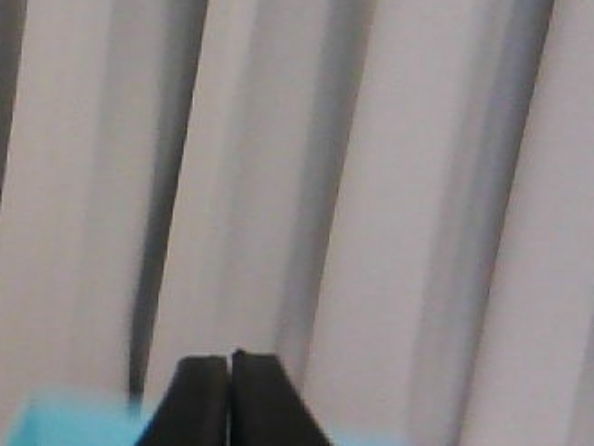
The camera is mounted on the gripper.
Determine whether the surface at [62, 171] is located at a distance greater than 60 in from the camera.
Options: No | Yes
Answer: No
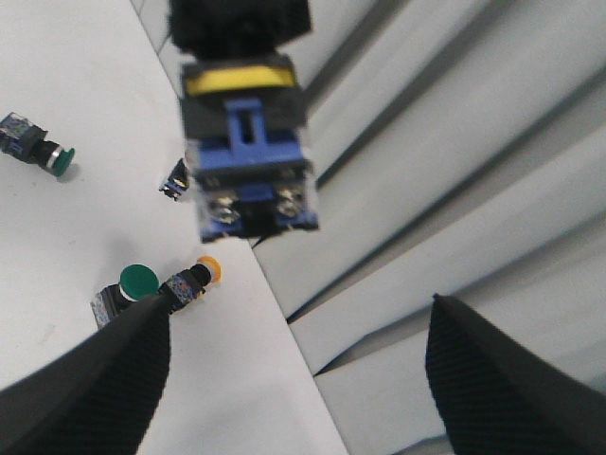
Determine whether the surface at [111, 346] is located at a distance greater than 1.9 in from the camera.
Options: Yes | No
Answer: Yes
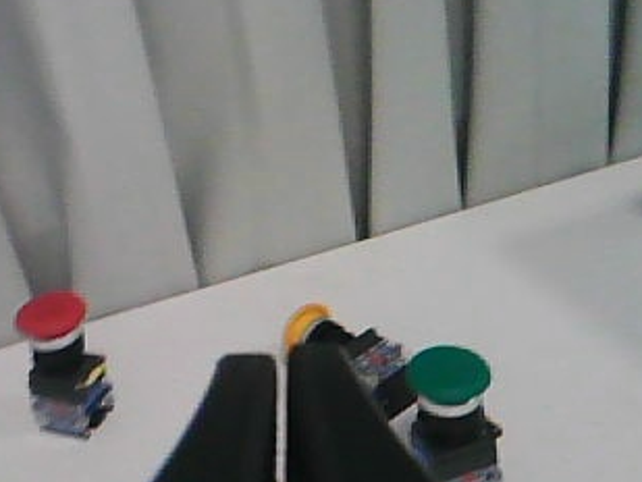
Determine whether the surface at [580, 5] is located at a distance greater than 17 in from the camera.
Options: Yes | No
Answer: Yes
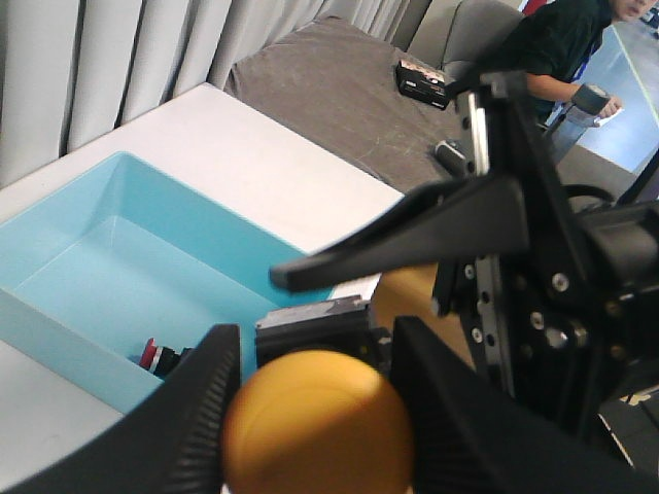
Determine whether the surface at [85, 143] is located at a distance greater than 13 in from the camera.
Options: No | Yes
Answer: Yes
